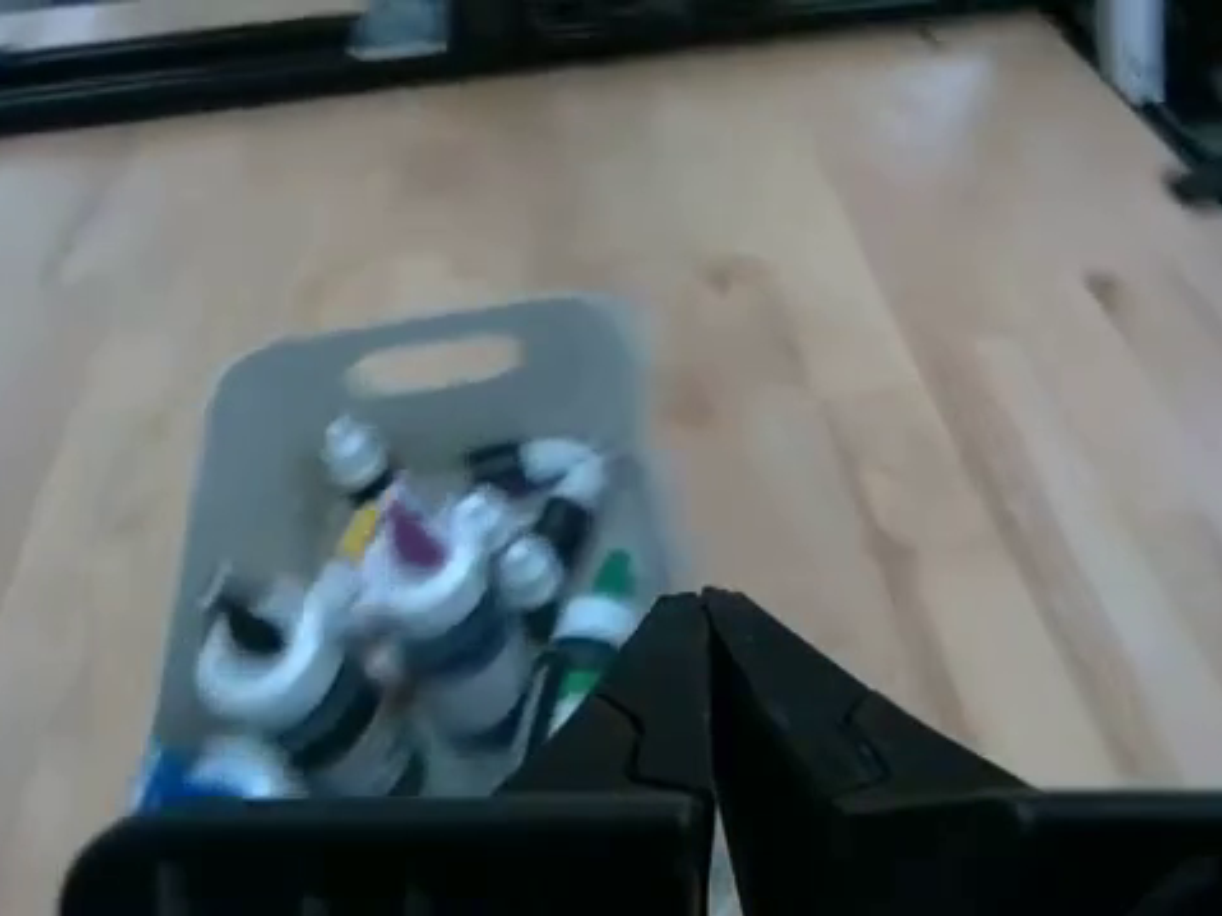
(1) What's the grasp width for the white cap located at (350, 450)? A rough figure will do. Write numbers in words.
Solution: Two centimetres.
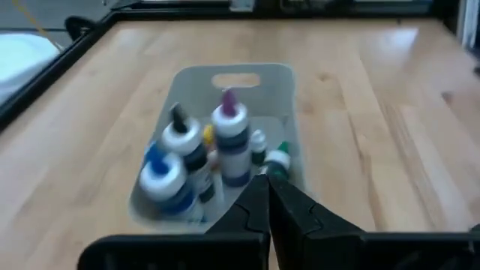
(2) What's the grasp width for the small bottle located at (166, 187)? A rough figure will do. Write numbers in words.
Solution: Three centimetres.
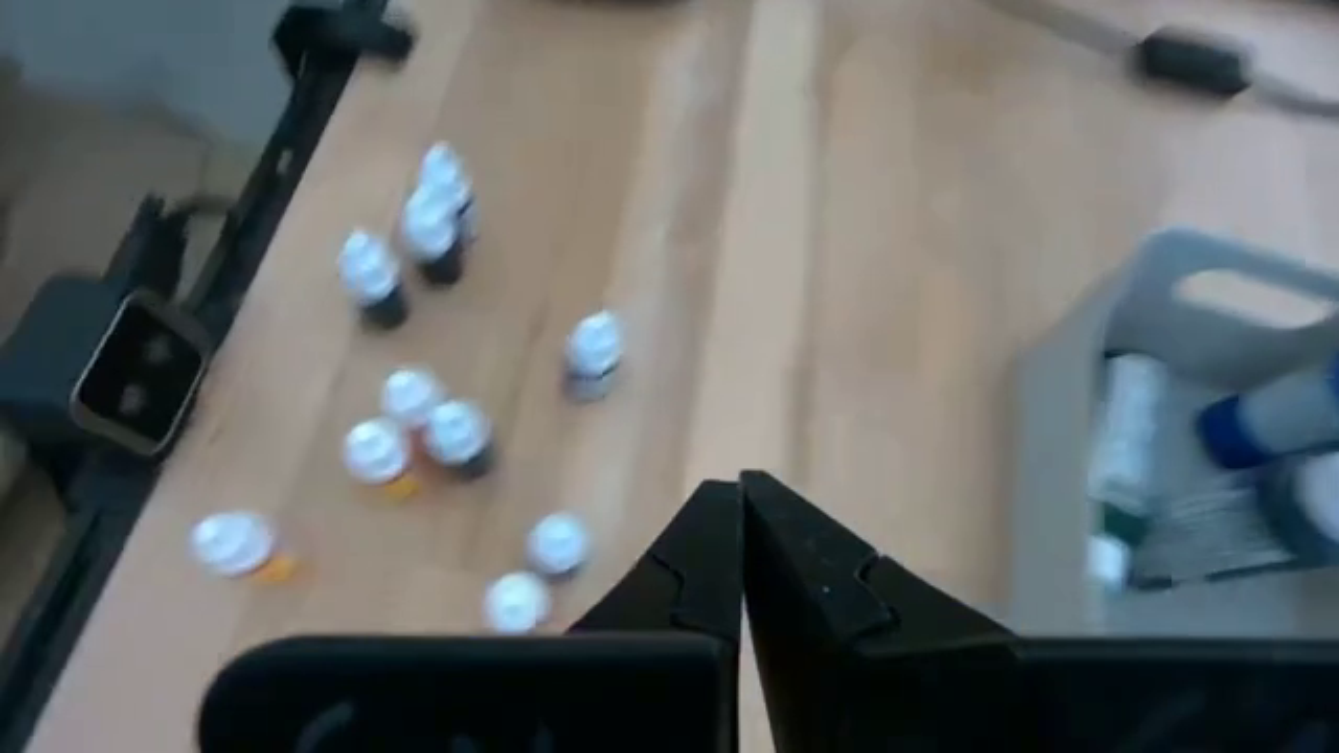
(3) What's the grasp width for the small white-capped bottle located at (597, 335)? A rough figure will do. Write numbers in words.
Solution: Two centimetres.
